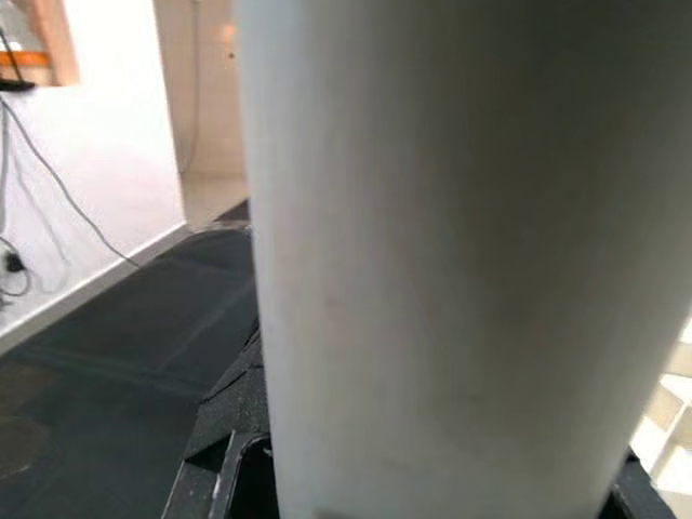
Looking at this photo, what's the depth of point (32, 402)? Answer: around 0.363 m
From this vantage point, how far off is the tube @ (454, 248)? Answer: around 0.043 m
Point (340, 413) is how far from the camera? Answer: around 0.055 m
